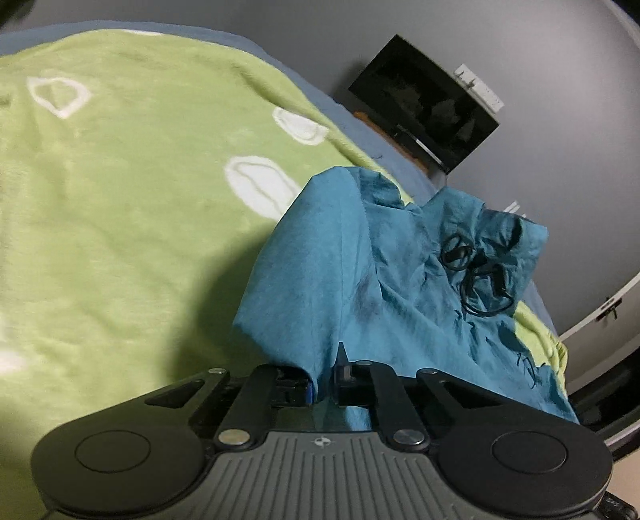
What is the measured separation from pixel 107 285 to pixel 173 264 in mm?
56

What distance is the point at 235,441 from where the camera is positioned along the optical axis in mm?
59

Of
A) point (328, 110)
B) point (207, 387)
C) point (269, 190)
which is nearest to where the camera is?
point (207, 387)

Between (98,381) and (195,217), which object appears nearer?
(98,381)

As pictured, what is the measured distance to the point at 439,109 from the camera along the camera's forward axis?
1649 millimetres

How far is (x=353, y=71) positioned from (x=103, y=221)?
7.386ft

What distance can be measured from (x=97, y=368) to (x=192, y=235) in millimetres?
136

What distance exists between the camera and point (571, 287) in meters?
1.94

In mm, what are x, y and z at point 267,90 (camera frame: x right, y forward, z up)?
(-108, 481, 368)

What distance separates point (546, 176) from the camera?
1.70 meters

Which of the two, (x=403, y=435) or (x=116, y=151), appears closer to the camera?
(x=403, y=435)

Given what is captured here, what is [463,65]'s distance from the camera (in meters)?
1.55

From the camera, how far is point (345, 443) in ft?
0.20

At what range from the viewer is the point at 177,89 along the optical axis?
12.46 inches

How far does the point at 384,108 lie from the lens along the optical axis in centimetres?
176.1

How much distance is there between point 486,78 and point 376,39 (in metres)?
0.85

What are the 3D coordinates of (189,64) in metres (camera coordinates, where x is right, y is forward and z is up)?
(-0.222, 0.361, 0.363)

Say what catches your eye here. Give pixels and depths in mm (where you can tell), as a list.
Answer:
- teal hooded garment (360,280)
- green blanket (120,220): 186 mm
- blue sheet (349,119): 784 mm
- dark screen (424,104): 1663 mm
